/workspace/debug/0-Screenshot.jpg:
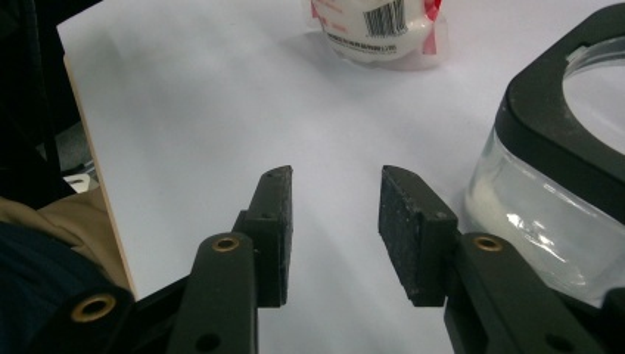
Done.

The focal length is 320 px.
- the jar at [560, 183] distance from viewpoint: 9.6 cm
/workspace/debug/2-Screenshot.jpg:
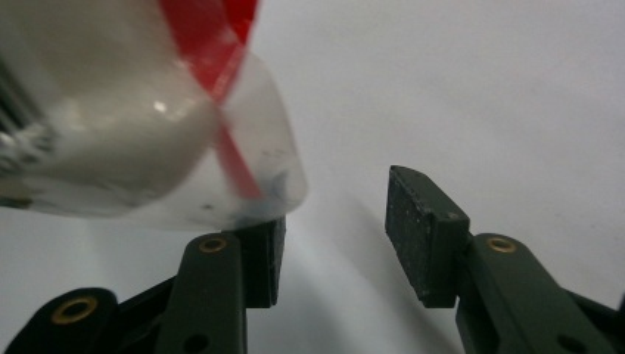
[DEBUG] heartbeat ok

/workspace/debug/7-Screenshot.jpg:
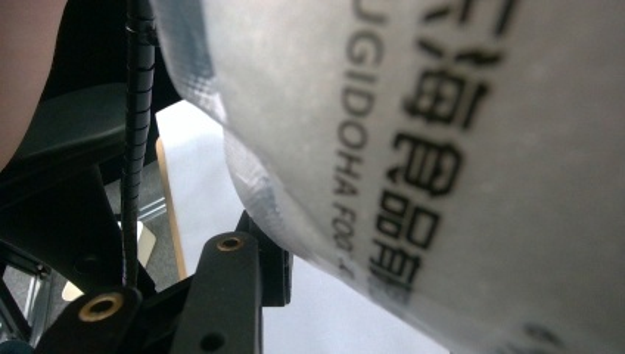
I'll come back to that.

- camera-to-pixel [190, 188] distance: 29.0 cm
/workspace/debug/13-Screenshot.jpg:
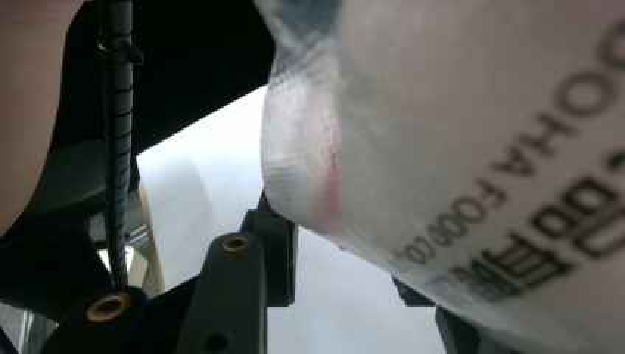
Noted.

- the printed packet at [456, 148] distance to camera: 4.3 cm
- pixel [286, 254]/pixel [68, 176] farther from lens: pixel [68, 176]
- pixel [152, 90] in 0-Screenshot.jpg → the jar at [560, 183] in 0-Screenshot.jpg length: 30.0 cm
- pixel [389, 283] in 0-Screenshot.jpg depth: 16.0 cm
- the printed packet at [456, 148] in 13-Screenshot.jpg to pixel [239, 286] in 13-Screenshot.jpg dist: 4.6 cm
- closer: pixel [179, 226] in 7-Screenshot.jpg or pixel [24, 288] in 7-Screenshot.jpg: pixel [179, 226] in 7-Screenshot.jpg
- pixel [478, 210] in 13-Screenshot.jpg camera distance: 4.4 cm
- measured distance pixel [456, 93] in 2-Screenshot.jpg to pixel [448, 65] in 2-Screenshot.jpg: 2.0 cm
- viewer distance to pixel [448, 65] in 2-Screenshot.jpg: 16.4 cm
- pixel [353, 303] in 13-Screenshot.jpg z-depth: 21.9 cm
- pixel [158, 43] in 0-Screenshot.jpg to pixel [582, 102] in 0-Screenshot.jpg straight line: 35.2 cm
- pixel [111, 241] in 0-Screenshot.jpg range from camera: 22.9 cm
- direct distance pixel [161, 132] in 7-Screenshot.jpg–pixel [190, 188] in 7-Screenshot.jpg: 10.6 cm
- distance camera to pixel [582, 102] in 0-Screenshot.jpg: 18.6 cm
